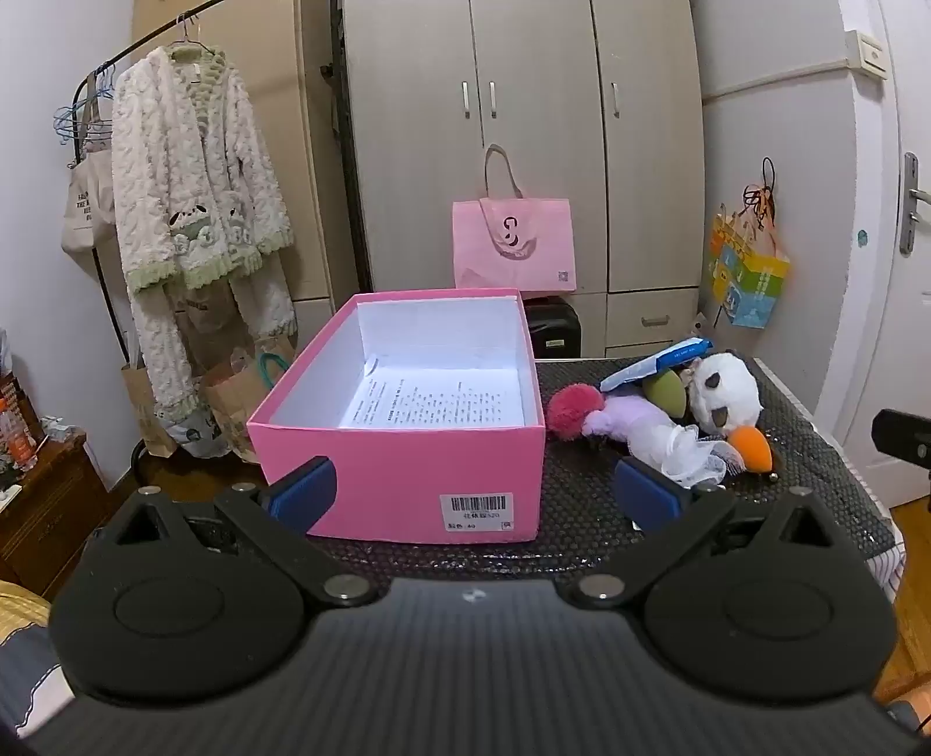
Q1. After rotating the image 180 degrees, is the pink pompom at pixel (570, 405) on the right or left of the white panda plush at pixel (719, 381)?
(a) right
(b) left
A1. a

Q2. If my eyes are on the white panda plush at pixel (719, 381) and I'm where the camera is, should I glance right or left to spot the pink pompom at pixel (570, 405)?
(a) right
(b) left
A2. b

